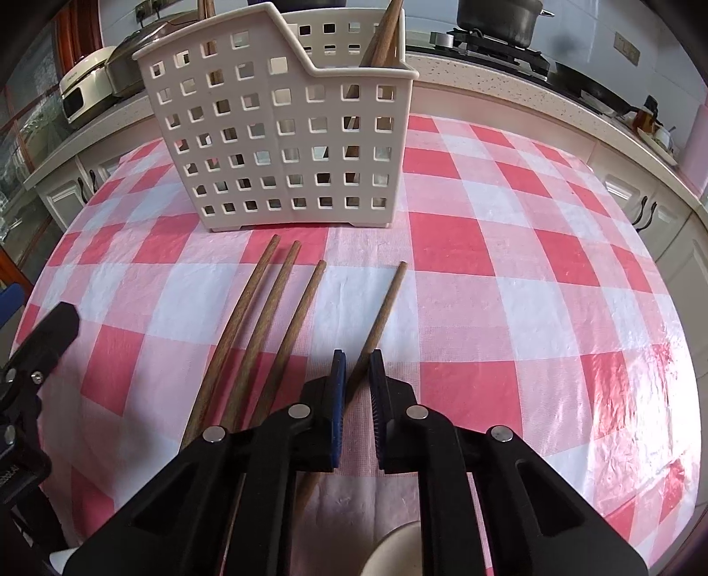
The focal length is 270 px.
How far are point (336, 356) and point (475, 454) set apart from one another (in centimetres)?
7.2

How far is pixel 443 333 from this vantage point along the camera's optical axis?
0.141 metres

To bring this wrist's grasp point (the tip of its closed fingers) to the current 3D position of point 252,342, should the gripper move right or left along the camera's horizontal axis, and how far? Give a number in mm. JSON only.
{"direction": "left", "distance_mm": 55}

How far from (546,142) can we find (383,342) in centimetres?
45.3

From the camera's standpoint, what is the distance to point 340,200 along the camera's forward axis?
16.4 centimetres

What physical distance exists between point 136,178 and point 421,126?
0.397 m

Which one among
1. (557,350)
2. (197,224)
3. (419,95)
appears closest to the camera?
(557,350)

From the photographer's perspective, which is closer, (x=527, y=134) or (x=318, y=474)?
(x=318, y=474)

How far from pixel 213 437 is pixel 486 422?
0.119 meters

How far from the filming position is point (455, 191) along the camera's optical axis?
0.706 ft

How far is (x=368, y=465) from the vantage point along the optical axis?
104 mm

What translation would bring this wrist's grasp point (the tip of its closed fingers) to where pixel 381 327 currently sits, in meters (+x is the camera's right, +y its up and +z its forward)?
(0.012, 0.019, 0.012)

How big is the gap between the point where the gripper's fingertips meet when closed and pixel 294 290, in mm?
59

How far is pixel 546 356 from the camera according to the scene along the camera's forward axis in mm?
131

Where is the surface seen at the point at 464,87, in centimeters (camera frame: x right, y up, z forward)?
(14.9, 28.1, 27.4)

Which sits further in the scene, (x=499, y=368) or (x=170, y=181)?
(x=170, y=181)

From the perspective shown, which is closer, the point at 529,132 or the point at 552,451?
the point at 552,451

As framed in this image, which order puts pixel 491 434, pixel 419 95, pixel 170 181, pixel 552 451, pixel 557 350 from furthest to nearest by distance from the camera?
pixel 419 95
pixel 170 181
pixel 557 350
pixel 552 451
pixel 491 434

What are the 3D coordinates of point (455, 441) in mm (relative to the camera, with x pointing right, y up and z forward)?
(27, -40, 62)

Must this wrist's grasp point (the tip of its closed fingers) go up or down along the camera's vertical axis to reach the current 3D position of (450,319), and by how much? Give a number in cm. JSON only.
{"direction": "up", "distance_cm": 2.2}

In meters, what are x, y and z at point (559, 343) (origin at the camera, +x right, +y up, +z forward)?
(0.129, -0.032, 0.135)

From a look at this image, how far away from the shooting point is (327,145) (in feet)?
0.430

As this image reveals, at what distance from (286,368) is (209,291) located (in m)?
0.074

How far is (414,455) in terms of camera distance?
0.211 feet

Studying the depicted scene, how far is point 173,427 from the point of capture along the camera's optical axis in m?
0.108

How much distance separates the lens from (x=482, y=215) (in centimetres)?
19.8

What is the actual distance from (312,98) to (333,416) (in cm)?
13.6
